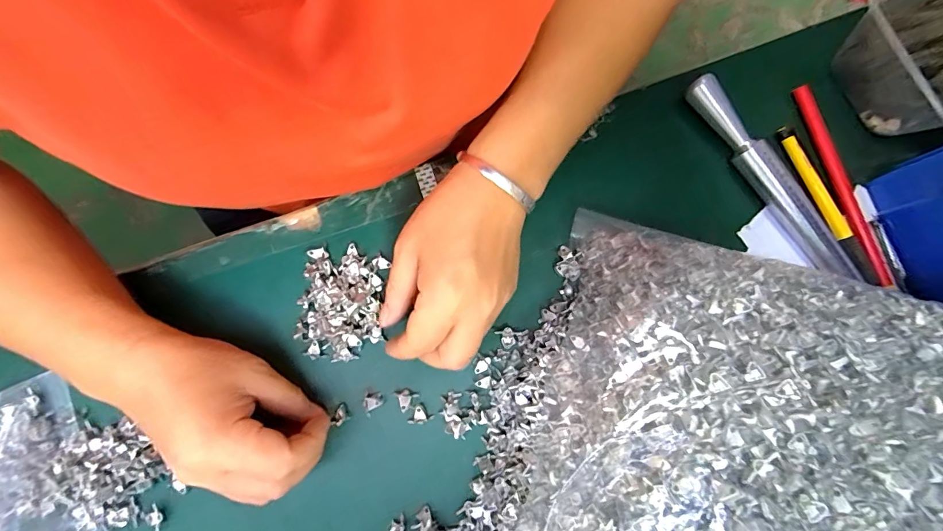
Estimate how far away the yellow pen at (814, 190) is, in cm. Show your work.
Opposite edges: (782, 127), (846, 238)
Physical span across the view ≈ 9.3 cm
Span in the image = √((846 - 782)² + (238 - 127)²) = 128 px
Focal length ≈ 430 px
Distance = focal length · physical span / span in the image = 430 · 9.3 / 128 = 31.2 cm
